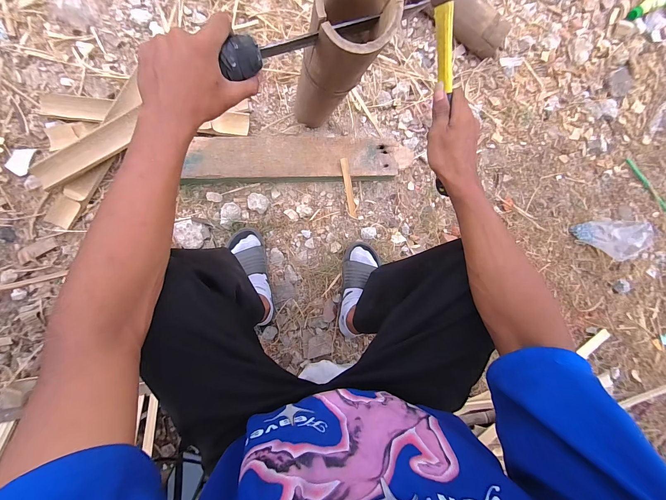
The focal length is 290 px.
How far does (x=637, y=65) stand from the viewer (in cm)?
96.4

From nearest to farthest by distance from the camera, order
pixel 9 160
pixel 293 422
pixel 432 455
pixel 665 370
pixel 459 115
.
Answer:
pixel 432 455 < pixel 293 422 < pixel 459 115 < pixel 9 160 < pixel 665 370

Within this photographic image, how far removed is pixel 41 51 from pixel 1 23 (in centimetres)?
12.4

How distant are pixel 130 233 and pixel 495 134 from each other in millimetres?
1005

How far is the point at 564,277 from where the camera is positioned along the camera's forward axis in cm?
88.6

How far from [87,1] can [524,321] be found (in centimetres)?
128.8

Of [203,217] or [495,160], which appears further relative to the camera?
[495,160]

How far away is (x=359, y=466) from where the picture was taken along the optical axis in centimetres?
29.5

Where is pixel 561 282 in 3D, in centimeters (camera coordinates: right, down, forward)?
(69.5, 10.0, 88.3)

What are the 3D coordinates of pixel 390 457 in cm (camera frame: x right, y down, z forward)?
(5.6, 20.1, 28.1)

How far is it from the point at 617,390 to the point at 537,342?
3.029 feet

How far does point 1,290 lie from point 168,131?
891 mm

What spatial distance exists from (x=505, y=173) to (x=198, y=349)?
3.104 feet

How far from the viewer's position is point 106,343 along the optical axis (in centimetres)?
23.2

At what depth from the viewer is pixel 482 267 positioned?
1.167 ft

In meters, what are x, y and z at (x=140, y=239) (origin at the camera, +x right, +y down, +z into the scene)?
(-0.179, -0.010, 0.270)

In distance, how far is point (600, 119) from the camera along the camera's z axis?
37.06 inches

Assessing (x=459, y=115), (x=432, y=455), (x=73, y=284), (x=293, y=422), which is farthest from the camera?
(x=459, y=115)

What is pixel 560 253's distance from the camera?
882mm

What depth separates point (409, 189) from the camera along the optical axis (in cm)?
86.6

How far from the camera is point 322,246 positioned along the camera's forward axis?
0.82 metres

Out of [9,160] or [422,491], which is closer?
[422,491]

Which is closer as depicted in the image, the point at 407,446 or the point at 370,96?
the point at 407,446
